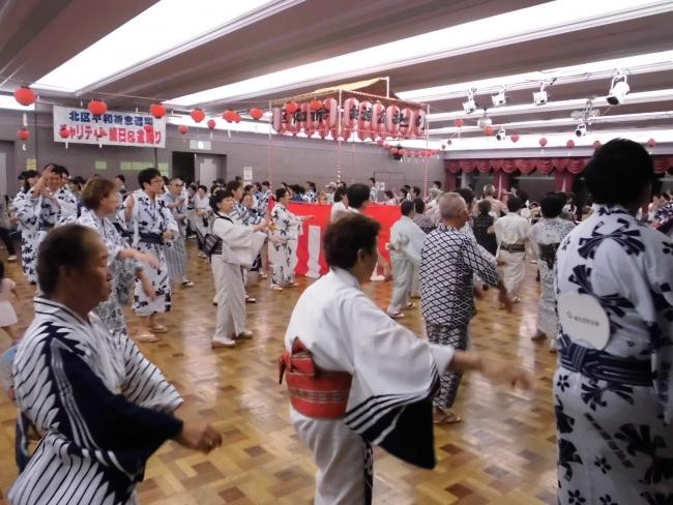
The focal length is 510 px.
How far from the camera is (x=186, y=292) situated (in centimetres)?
645

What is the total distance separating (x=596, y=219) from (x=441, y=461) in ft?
5.20

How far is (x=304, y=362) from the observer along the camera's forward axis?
4.88 ft

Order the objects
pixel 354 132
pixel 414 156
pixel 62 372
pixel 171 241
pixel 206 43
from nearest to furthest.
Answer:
pixel 62 372
pixel 171 241
pixel 206 43
pixel 354 132
pixel 414 156

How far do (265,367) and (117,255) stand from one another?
1.35 meters

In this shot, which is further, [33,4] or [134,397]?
[33,4]

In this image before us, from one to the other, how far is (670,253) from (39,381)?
5.05ft

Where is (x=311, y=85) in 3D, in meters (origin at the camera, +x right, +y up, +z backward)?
(-0.44, 2.88, -8.80)

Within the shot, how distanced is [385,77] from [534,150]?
35.0 ft

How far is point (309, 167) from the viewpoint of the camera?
15773mm

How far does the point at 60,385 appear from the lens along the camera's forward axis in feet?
3.41

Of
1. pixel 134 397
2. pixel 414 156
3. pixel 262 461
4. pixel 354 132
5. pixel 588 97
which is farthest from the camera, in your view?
pixel 414 156

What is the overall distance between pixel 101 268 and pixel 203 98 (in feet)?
33.7

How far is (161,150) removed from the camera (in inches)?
498

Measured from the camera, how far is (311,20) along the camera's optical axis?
206 inches

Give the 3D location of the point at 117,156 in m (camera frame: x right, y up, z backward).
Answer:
(-5.15, 2.25, -12.02)

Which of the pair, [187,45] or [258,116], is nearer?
[187,45]

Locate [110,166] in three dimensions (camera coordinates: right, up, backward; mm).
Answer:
(-5285, 2020, -11953)

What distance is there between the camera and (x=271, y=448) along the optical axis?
2648 millimetres

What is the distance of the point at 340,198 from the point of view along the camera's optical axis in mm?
6777

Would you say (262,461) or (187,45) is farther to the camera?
(187,45)

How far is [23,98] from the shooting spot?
704cm

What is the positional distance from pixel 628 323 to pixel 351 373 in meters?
0.76
